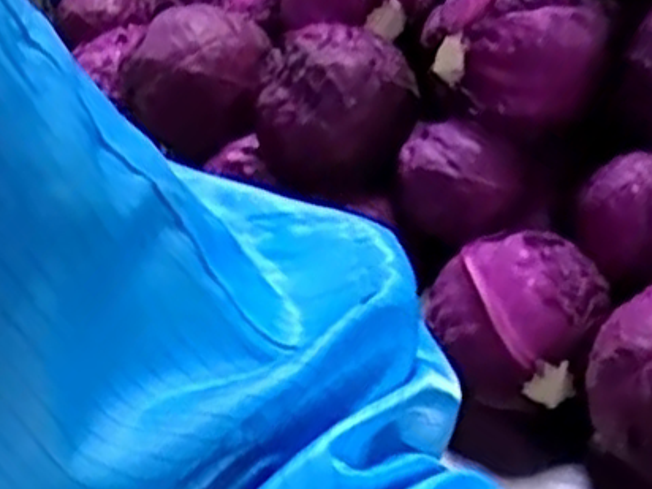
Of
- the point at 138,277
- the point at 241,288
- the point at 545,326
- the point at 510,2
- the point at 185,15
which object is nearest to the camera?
the point at 138,277

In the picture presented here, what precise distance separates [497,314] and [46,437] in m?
0.449

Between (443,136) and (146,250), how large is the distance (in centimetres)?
48.9

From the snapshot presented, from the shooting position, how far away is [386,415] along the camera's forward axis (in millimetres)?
247

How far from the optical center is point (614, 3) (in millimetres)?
683

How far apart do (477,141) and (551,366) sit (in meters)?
0.160

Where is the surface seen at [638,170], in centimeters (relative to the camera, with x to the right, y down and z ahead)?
(20.0, -4.8, 67.7)

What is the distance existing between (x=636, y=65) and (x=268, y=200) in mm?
456

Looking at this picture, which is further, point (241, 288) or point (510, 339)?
point (510, 339)

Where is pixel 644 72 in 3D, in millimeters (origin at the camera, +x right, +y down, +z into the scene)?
(212, -115, 702)

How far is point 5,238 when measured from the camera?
19.7 cm

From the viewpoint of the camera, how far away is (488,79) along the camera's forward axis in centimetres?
70.8

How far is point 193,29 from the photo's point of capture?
0.822 m

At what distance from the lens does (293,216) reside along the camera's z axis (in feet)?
1.010

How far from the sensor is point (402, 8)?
2.647 ft

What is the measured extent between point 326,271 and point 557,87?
16.76 inches

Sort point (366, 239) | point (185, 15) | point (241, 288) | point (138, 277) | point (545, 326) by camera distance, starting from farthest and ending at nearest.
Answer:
point (185, 15) > point (545, 326) > point (366, 239) > point (241, 288) > point (138, 277)

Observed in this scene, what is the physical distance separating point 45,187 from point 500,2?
1.793 ft

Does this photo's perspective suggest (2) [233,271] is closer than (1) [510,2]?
Yes

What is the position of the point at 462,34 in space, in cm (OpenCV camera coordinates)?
(9.1, -14.0, 69.4)

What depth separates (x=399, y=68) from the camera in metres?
0.746

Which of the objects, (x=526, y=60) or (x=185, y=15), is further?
(x=185, y=15)

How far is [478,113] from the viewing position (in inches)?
28.94
